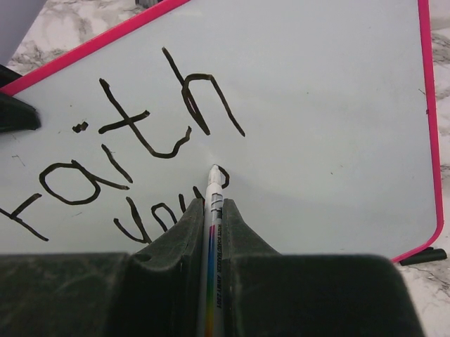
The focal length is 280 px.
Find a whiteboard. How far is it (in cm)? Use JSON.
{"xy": [325, 152], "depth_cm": 20.0}
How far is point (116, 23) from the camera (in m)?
0.49
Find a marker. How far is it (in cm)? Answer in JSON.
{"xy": [209, 322], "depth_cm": 8.6}
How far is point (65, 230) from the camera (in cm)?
19.7
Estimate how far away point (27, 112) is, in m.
0.15
